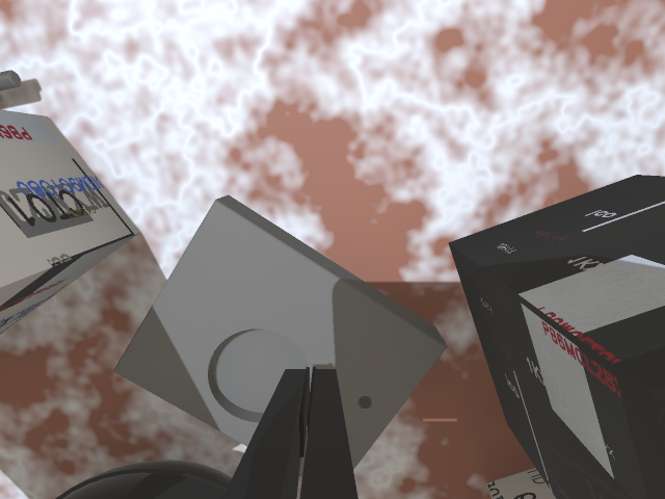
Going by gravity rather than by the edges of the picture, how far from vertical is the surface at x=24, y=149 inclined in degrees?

About 0°.

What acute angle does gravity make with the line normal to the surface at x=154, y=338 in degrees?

About 0°.

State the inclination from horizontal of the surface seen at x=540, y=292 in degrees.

About 90°.

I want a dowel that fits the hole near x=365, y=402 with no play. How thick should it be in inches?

About 0.2 inches.

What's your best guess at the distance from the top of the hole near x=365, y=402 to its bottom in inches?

About 0.2 inches.

